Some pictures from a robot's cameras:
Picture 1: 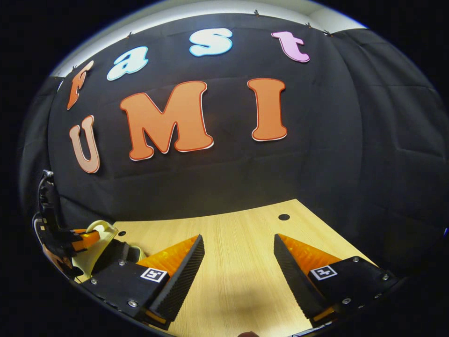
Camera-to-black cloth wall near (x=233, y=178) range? 638 mm
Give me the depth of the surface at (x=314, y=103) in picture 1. 550 mm
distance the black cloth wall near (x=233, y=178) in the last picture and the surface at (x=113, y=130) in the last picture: 593 mm
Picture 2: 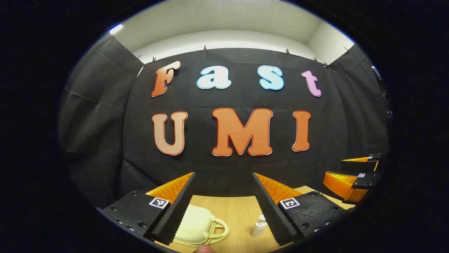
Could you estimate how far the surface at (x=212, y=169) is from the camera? 566 mm
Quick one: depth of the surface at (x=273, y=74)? 556 mm
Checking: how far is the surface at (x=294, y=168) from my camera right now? 533 mm
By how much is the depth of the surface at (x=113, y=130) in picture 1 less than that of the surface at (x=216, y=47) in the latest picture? 166 mm
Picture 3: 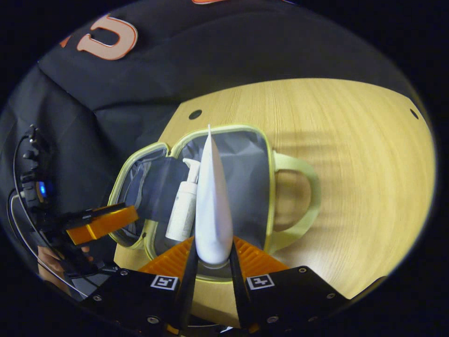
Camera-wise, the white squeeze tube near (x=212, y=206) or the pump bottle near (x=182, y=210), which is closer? The white squeeze tube
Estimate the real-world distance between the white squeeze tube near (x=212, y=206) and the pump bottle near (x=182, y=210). 151 mm
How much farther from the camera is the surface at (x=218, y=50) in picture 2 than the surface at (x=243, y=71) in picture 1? 119 mm
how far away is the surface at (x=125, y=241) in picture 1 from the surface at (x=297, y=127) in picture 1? 1016 mm
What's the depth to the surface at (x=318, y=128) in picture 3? 274 mm
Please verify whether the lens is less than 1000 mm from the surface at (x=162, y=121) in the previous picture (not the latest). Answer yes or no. Yes
